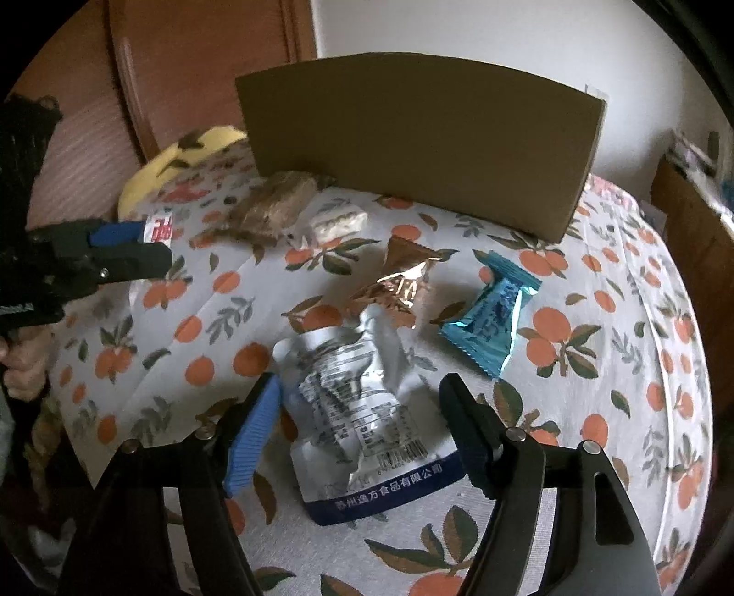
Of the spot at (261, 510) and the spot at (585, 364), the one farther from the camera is the spot at (585, 364).
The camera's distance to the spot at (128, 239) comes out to 5 inches.
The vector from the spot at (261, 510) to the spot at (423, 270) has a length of 6 inches.
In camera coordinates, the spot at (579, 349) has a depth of 5 inches.
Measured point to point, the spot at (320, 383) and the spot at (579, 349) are 6 inches apart.
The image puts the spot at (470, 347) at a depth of 5 inches.
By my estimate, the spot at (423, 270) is 6 inches from the camera.
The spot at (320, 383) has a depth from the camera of 4 inches.
